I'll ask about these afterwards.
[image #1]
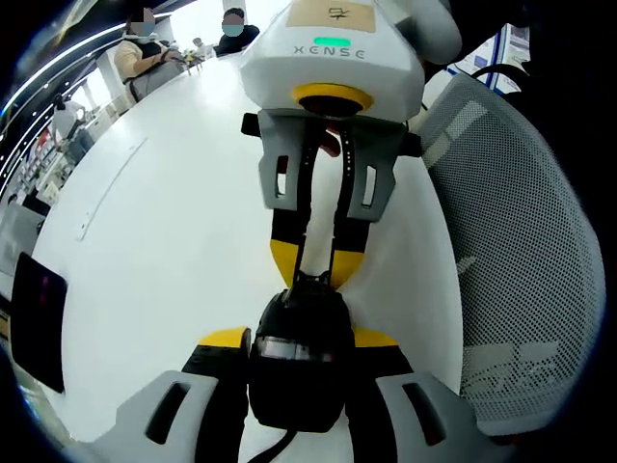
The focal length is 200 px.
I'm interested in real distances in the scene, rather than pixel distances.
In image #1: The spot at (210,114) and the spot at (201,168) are 0.208 m apart.
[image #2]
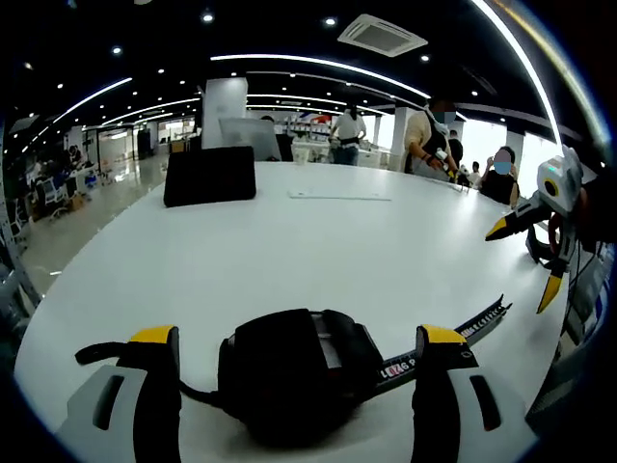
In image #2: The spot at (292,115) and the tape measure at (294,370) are 6.098 m apart.
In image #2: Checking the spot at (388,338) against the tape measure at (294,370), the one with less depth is the tape measure at (294,370).
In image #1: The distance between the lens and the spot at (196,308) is 0.160 m.
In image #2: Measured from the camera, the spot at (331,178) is 0.732 m away.
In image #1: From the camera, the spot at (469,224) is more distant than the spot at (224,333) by 0.108 m.
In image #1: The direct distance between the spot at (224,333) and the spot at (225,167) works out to 0.227 m.
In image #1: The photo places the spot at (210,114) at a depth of 0.362 m.
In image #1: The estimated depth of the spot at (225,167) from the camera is 0.255 m.
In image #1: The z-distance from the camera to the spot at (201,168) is 0.260 m.
